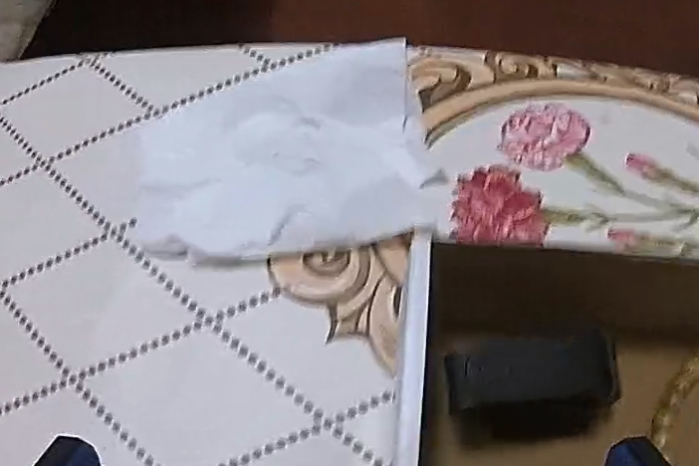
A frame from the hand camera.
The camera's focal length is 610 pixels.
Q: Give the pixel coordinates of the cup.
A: This photo doesn't show any cup.
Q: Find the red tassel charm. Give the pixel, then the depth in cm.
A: I'd need a view that shows the red tassel charm, and this one doesn't.
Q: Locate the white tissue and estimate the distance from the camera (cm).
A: (286, 175), 26.1 cm
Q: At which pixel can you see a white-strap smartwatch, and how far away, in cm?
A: I don't see a white-strap smartwatch.
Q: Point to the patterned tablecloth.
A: (146, 384)
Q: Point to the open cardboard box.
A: (415, 414)
